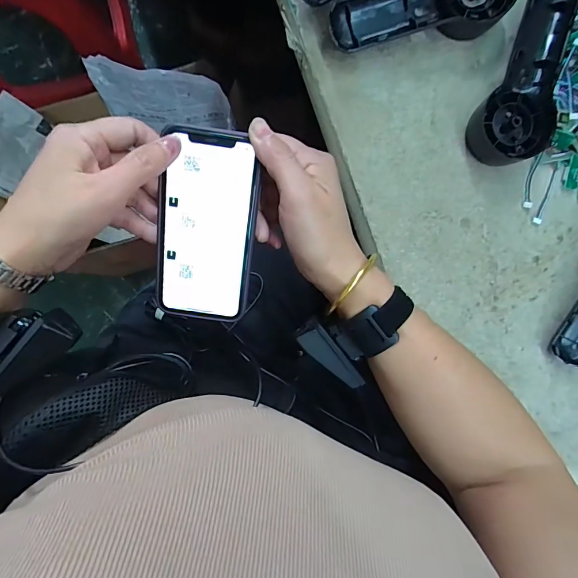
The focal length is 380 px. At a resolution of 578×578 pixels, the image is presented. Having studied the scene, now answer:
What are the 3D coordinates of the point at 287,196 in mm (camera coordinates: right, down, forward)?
(-1, -65, 274)

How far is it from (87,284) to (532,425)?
1.055m

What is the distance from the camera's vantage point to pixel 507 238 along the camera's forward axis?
35.1 centimetres

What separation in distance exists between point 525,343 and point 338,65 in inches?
11.73

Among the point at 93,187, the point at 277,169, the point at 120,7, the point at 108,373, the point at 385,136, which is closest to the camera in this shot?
the point at 93,187

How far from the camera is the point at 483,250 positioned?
1.158 ft

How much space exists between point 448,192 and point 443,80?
0.316ft

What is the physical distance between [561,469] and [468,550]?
0.112 metres

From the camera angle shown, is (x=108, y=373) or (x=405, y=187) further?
(x=405, y=187)

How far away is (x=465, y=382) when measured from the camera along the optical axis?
0.936 ft

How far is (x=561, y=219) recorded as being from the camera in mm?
354

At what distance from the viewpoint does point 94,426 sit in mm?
288

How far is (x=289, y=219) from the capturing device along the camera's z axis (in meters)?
0.278

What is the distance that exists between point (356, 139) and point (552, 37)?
17.5 centimetres

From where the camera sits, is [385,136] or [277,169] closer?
[277,169]

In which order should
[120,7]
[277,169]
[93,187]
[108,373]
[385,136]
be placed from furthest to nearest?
[120,7] > [385,136] > [108,373] > [277,169] > [93,187]

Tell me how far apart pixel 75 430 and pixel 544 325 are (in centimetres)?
40.4

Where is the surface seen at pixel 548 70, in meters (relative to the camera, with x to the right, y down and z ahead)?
(0.211, -0.178, 0.325)

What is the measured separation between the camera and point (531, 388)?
358 mm

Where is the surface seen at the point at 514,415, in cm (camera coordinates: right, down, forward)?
(17.1, 9.6, 29.3)

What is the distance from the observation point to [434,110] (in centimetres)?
34.5

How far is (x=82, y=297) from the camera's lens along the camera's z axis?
40.80 inches

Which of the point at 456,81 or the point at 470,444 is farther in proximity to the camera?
the point at 456,81
